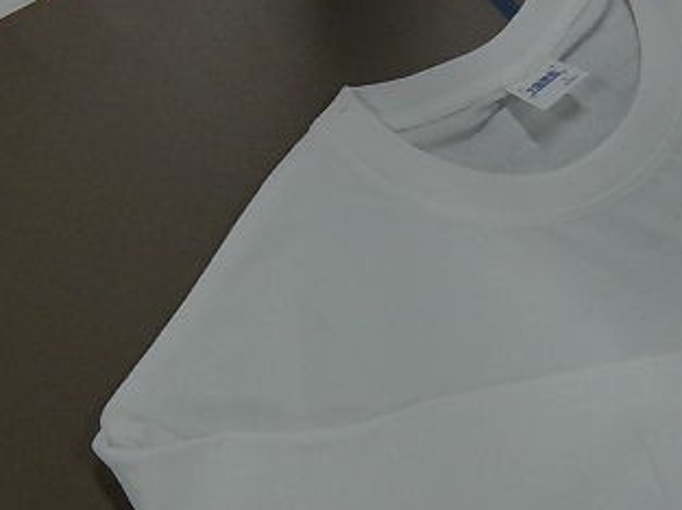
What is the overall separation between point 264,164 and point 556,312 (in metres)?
0.14

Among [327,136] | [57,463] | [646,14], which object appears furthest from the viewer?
[646,14]

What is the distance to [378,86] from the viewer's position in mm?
469

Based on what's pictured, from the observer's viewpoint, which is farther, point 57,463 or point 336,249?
point 336,249

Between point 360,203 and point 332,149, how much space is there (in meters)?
0.03

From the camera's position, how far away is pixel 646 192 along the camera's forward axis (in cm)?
44.6

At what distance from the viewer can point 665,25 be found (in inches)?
19.24

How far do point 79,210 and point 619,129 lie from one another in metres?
0.24

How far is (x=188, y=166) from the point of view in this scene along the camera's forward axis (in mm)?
448

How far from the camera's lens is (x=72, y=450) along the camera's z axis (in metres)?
0.39

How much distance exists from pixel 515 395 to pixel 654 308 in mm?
73

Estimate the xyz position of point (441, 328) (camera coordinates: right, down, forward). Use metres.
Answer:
(0.041, 0.030, 0.415)

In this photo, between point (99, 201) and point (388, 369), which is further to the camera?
point (99, 201)

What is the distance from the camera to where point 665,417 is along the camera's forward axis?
397 mm

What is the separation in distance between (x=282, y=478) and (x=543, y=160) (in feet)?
0.60

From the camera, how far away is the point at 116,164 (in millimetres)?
448

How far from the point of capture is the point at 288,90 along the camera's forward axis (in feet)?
1.53

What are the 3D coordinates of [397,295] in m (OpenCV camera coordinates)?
(0.024, 0.017, 0.421)

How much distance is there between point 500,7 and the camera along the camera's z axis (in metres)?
0.49

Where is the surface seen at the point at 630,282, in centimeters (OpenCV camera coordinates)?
(12.3, 1.2, 42.5)

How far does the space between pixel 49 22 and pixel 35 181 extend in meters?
0.09

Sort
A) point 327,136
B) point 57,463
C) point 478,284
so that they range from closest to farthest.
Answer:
point 57,463 < point 478,284 < point 327,136

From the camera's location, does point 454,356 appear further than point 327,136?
No
